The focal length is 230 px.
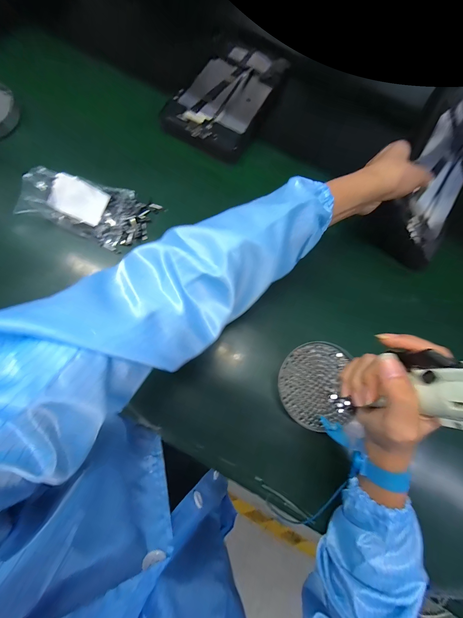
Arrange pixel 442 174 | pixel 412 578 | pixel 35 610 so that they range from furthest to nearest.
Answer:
pixel 442 174 > pixel 412 578 > pixel 35 610

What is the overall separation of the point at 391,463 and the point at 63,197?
1.658 feet

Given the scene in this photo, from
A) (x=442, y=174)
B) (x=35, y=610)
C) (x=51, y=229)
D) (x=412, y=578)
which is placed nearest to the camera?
(x=35, y=610)

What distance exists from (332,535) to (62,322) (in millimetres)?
362

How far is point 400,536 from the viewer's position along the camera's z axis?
0.225 meters

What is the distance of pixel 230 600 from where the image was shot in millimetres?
241

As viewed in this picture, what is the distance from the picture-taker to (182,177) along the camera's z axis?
1.361 ft

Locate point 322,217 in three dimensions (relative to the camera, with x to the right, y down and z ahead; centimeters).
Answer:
(9.0, -9.1, 23.3)

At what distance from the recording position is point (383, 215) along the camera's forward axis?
350mm

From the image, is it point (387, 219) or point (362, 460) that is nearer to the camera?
point (362, 460)

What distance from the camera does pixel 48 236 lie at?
1.944ft

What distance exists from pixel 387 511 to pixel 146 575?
0.218m

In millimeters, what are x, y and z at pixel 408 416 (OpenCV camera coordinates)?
(132, 80, 175)

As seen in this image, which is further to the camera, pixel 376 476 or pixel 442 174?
pixel 442 174

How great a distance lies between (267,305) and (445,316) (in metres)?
0.566

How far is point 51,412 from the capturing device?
0.123 metres

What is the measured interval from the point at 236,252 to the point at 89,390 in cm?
14.0

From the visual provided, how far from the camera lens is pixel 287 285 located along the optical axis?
1.376 feet

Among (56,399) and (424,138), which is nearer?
(56,399)

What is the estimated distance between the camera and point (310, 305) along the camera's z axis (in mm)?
416

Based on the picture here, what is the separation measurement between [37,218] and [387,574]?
823 millimetres

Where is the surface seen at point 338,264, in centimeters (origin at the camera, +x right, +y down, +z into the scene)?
(18.1, -7.6, 39.6)

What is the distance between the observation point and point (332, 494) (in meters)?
0.277
